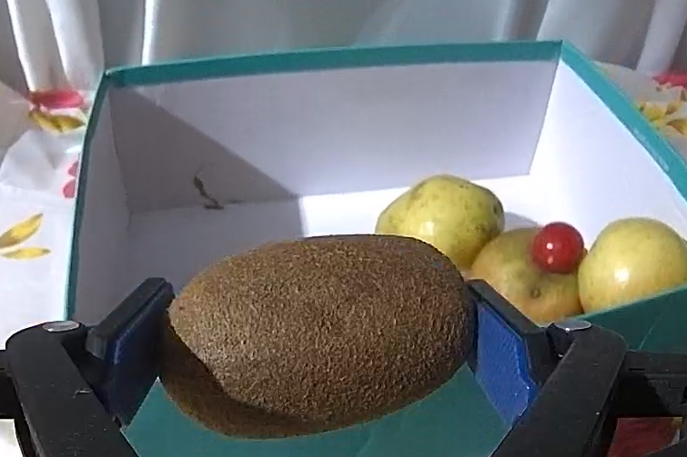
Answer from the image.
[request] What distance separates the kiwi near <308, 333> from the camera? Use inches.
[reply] 4.7 inches
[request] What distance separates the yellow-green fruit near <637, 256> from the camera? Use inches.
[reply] 10.7 inches
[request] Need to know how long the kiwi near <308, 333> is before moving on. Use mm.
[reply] 60 millimetres
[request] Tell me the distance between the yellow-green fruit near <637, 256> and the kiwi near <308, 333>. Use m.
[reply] 0.211 metres
